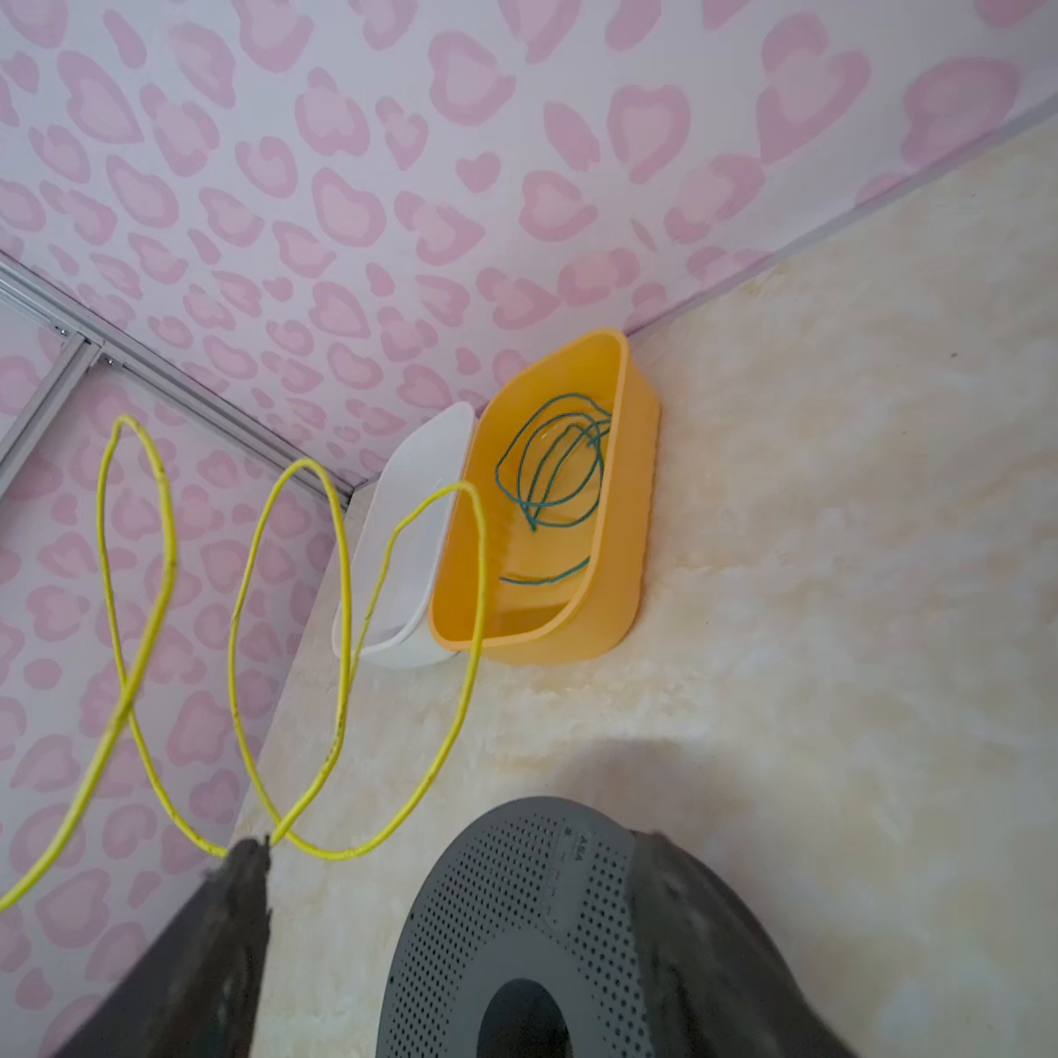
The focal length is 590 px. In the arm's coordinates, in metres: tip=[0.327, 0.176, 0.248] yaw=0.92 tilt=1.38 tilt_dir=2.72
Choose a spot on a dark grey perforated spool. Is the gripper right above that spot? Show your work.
Dark grey perforated spool: pixel (519, 916)
Spot straight below the gripper: (957, 1036)
Gap right in the image ≈ -0.137 m
Gap up in the image ≈ 0.051 m
Image right, in the arm's axes = (cos(yaw), sin(yaw)) = (cos(0.92), sin(0.92)) = (0.606, 0.796)
Image up, in the arm's axes = (-sin(yaw), cos(yaw)) = (-0.796, 0.606)
Move = gap right × image right + gap up × image up = -0.137 × (0.606, 0.796) + 0.051 × (-0.796, 0.606) = (-0.124, -0.078) m
Goal = tip + move = (0.327, 0.176) + (-0.124, -0.078) = (0.203, 0.098) m
Length of the move = √((-0.124)² + (-0.078)²) = 0.146 m
Lined up (within 0.02 m)? 0.146 ≥ 0.02, so no
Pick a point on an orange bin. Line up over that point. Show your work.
Orange bin: pixel (634, 513)
Spot straight below the gripper: (957, 1036)
Gap right in the image ≈ -0.037 m
Gap up in the image ≈ 0.260 m
Image right, in the arm's axes = (cos(yaw), sin(yaw)) = (cos(0.92), sin(0.92)) = (0.606, 0.796)
Image up, in the arm's axes = (-sin(yaw), cos(yaw)) = (-0.796, 0.606)
Move = gap right × image right + gap up × image up = -0.037 × (0.606, 0.796) + 0.260 × (-0.796, 0.606) = (-0.229, 0.128) m
Goal = tip + move = (0.327, 0.176) + (-0.229, 0.128) = (0.098, 0.304) m
Length of the move = √((-0.229)² + 0.128²) = 0.262 m
Lined up already (within 0.02 m)? 0.262 ≥ 0.02, so no
